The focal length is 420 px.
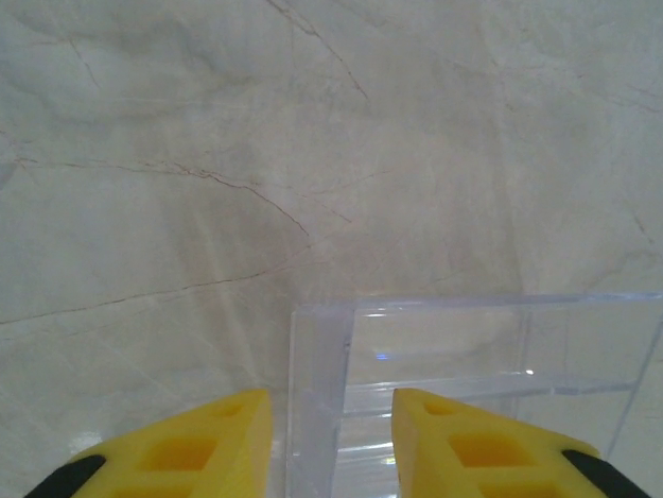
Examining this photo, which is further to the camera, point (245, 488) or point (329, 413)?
point (329, 413)

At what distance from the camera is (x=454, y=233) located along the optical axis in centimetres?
17.3

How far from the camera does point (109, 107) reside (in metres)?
0.134

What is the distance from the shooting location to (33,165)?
5.16 inches

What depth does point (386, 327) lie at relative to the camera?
0.172 m

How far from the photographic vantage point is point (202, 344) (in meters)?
0.154

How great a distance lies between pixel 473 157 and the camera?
0.555ft

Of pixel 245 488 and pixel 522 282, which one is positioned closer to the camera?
pixel 245 488

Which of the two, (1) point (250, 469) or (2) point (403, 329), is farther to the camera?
(2) point (403, 329)

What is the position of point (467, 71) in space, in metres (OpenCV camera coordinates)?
(0.053, -0.069, 0.162)

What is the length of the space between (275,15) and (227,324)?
0.111 m

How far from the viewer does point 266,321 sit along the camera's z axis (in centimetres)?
15.9

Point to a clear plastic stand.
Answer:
[472,346]

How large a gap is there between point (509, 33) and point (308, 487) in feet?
0.669

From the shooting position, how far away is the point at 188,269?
5.85 inches

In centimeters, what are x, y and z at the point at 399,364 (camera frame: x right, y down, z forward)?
(2.9, 4.9, 17.6)

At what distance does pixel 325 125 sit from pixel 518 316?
0.396ft

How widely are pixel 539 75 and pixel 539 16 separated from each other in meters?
0.022
